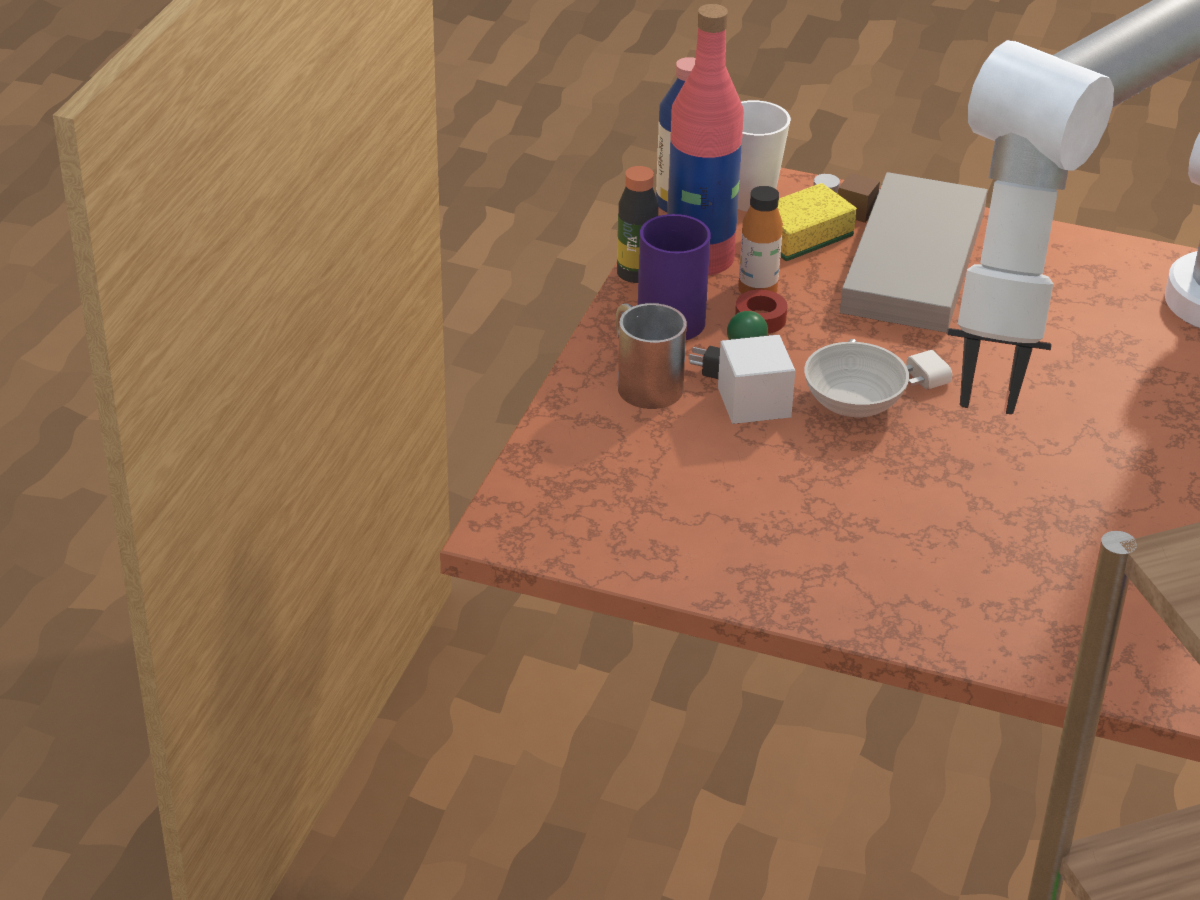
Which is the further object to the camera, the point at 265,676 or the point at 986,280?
the point at 265,676

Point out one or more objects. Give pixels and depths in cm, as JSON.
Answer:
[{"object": "cube", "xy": [756, 379], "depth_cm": 225.7}, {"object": "mug", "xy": [650, 354], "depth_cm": 226.3}]

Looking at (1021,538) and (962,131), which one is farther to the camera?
(962,131)

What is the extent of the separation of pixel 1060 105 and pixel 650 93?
2.49 metres

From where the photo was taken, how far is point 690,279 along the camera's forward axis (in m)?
2.35

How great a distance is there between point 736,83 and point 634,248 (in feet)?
6.79

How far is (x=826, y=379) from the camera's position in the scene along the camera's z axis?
2.33m

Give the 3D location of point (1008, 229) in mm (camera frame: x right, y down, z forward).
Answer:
(362, -195, 2024)

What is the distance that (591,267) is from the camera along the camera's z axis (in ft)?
12.95

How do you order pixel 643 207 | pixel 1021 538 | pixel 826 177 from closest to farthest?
pixel 1021 538, pixel 643 207, pixel 826 177

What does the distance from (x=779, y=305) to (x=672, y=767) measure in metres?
0.85

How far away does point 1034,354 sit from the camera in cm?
238.9

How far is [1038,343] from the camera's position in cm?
206.2

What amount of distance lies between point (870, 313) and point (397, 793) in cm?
98.8

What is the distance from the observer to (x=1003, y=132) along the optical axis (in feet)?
6.62

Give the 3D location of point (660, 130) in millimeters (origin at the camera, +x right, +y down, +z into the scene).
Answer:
(67, -355, 2537)

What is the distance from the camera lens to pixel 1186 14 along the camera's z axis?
2067mm

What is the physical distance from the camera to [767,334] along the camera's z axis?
2.37 meters
